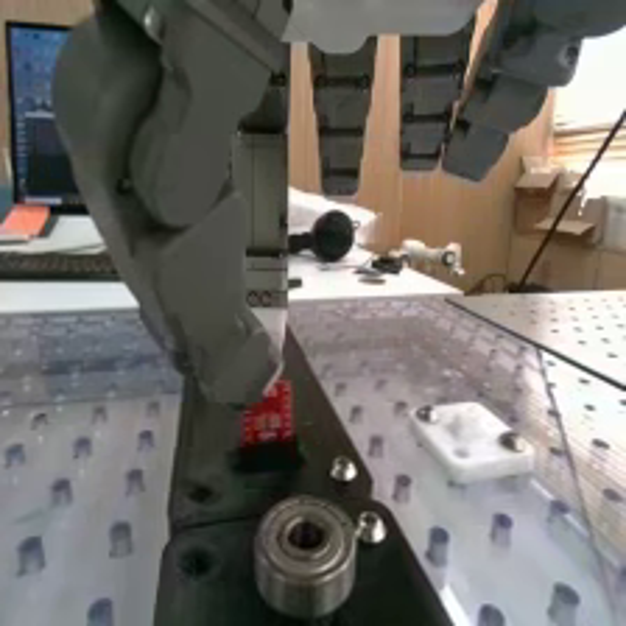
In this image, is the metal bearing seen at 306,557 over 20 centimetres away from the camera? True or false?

False.

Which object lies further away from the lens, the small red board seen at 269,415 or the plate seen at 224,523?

The small red board.

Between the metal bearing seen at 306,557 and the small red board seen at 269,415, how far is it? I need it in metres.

0.064 metres.

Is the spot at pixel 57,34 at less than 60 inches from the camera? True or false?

True.

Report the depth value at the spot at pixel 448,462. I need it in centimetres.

15.2 centimetres.

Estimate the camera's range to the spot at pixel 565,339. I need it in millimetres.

310 millimetres.

